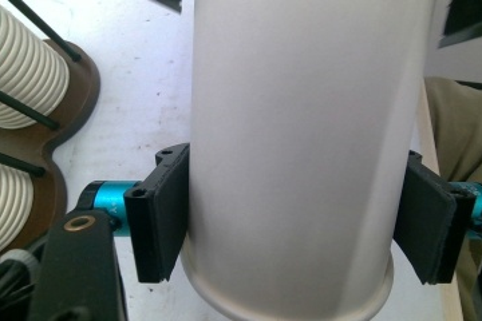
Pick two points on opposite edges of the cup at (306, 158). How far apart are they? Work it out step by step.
Actual size ≈ 6.0 cm
Endpoints: (190, 153), (406, 163)
Apparent size = √((406 - 190)² + (163 - 153)²) = 216 px
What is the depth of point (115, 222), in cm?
7.8
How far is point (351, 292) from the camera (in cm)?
7.9
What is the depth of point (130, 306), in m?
0.19
